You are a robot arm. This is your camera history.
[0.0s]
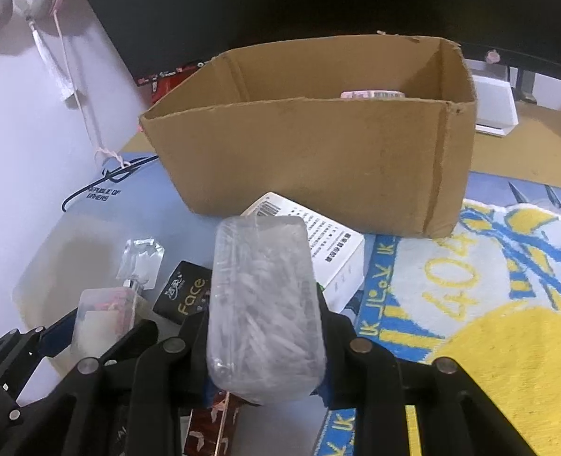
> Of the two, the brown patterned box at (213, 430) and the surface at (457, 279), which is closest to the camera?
the brown patterned box at (213, 430)
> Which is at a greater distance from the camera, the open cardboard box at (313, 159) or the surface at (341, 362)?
the open cardboard box at (313, 159)
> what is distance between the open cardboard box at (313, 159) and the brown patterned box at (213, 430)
approximately 16.4 cm
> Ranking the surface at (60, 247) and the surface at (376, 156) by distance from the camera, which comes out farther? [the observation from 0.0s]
the surface at (60, 247)
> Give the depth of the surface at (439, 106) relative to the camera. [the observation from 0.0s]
approximately 10.8 cm
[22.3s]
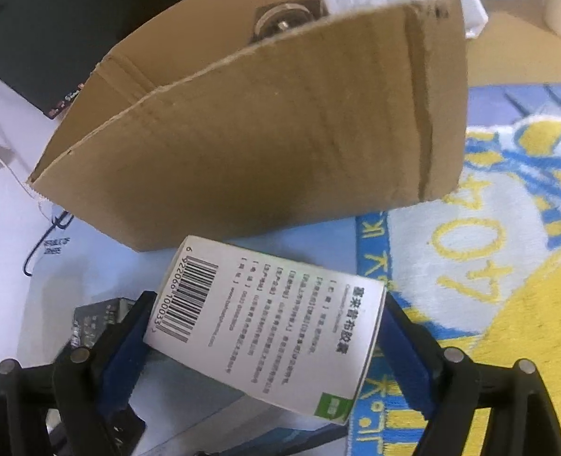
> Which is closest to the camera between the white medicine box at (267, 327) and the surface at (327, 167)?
the white medicine box at (267, 327)
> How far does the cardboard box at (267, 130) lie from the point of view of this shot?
approximately 9.1 cm
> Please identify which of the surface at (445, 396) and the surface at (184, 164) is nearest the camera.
the surface at (445, 396)
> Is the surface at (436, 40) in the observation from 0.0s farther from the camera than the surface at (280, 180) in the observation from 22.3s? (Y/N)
Y
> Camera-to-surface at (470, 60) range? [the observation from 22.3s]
approximately 16.9 cm
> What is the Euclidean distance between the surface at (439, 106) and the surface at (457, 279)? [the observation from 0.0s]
approximately 11.9 cm
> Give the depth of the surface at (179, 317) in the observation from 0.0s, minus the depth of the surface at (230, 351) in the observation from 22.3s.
9.7 cm
